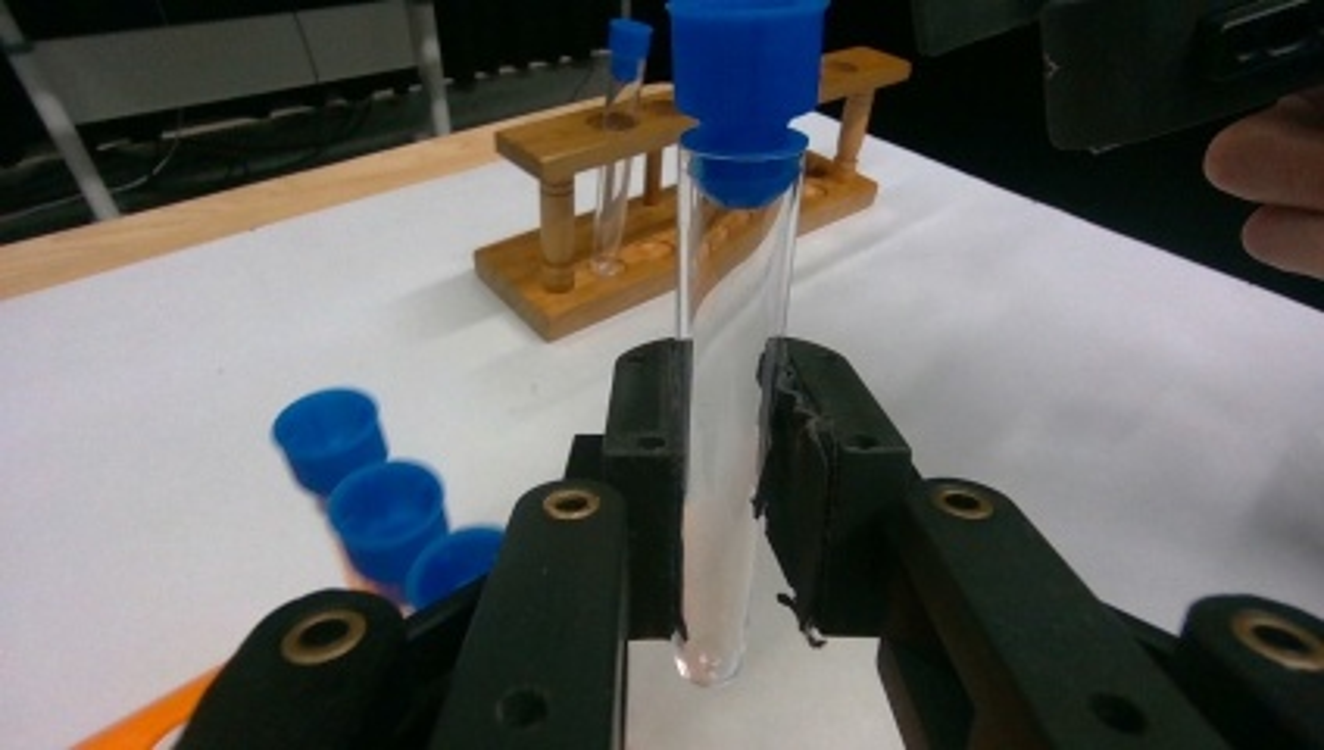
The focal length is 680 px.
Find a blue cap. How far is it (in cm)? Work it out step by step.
Pixel: (382, 507)
Opposite edges: (350, 560), (422, 470)
Span in the image = sqrt((422 - 350)**2 + (560 - 470)**2) = 115 px
True span ~ 1.6 cm
Distance = focal length * true span / span in the image = 680 * 1.6 / 115 = 9.5 cm
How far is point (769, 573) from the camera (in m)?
0.225
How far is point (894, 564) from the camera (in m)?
0.077
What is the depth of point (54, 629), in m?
0.196
